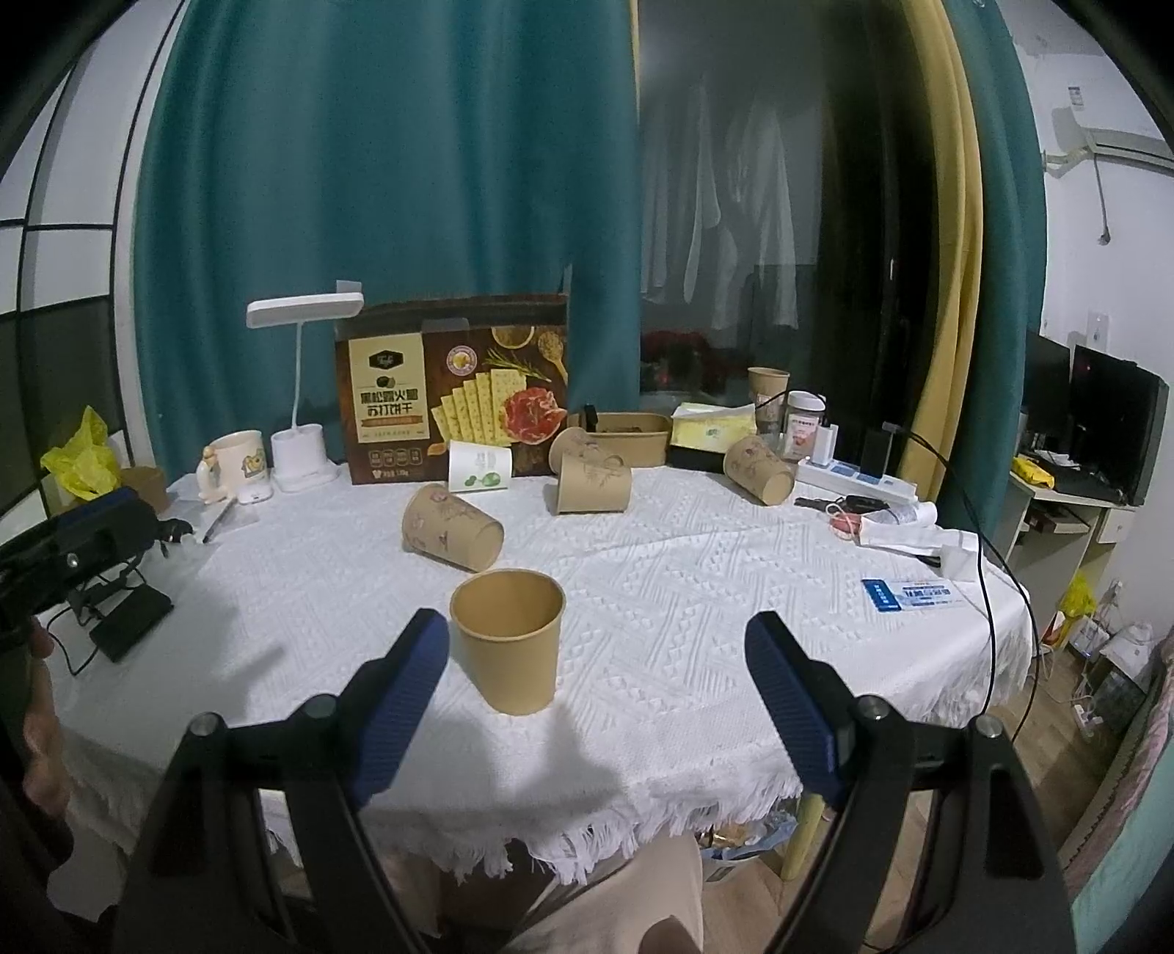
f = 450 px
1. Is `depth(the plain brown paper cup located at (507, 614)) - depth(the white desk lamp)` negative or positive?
Negative.
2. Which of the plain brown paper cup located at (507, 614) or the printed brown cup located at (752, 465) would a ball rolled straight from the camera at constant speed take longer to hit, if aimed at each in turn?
The printed brown cup.
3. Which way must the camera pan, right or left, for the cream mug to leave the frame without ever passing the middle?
Right.
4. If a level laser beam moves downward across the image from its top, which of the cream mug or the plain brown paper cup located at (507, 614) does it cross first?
The cream mug.
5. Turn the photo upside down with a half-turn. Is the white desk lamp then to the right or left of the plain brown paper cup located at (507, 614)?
Right.
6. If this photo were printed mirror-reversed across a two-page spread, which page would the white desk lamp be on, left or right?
Right.
